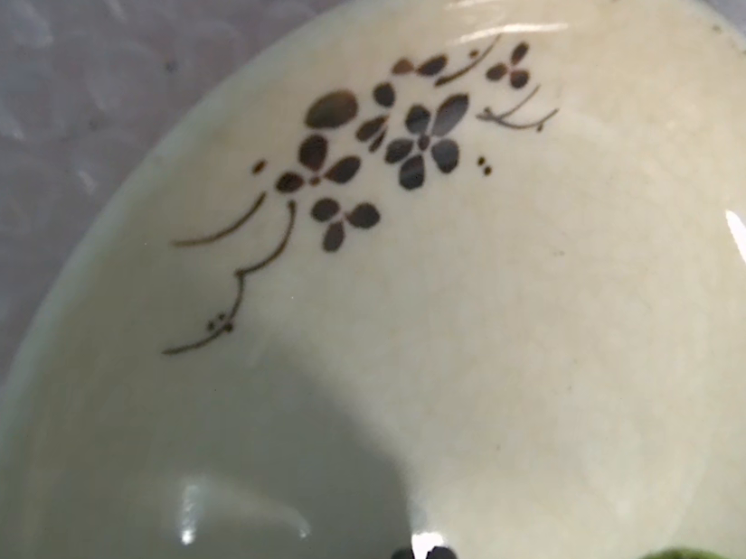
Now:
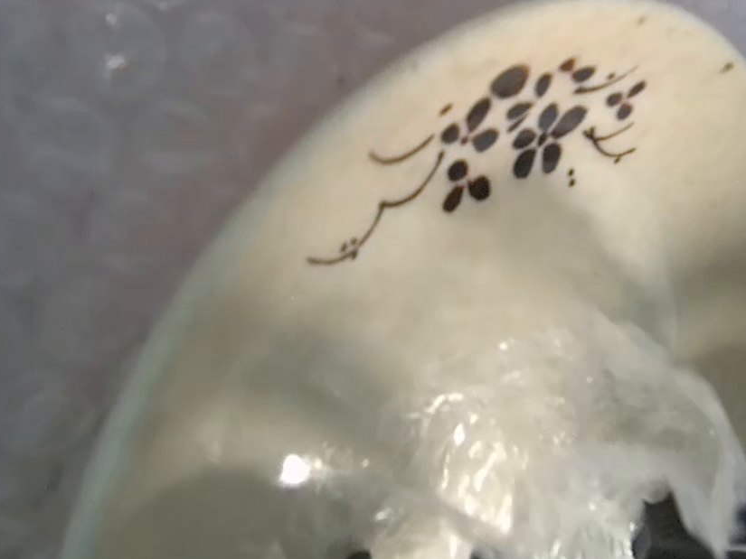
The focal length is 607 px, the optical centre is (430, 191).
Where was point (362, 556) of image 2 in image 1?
moved
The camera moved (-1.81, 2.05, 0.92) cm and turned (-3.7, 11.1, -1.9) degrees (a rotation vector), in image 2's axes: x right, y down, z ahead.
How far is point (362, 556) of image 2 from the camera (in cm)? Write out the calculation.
Same point in image 1: it moved, so can't triangulate
Depth by eye ~ 8.9 cm
